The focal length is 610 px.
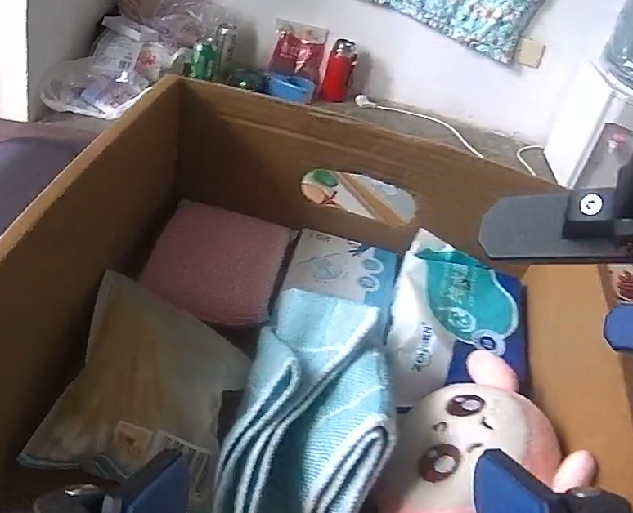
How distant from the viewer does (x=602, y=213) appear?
13.1 centimetres

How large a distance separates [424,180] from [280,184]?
99mm

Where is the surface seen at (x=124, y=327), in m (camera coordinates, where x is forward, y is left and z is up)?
(0.317, 0.103, -0.037)

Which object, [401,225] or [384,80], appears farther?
[384,80]

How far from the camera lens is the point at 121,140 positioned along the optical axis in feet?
1.083

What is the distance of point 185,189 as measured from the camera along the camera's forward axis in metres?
0.436

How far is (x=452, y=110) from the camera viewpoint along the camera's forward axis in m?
1.893

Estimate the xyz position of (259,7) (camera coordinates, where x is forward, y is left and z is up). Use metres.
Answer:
(1.750, 0.174, 0.760)

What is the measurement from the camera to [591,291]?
0.312m

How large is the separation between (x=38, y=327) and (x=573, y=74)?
72.25 inches

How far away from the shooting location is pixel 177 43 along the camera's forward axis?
1.624 meters

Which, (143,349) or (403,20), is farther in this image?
(403,20)

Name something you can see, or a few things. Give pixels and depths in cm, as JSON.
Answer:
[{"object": "yellowish packet", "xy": [138, 382], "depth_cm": 29.2}, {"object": "pink plush toy", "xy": [457, 472], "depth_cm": 25.1}, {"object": "folded light-blue towel", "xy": [302, 439], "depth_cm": 26.4}]

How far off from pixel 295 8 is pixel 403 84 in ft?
1.350

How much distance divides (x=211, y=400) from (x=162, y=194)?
0.565ft

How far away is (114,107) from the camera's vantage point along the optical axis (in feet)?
4.925

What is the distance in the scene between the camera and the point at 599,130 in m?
1.579

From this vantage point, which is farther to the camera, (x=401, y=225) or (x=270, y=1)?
(x=270, y=1)
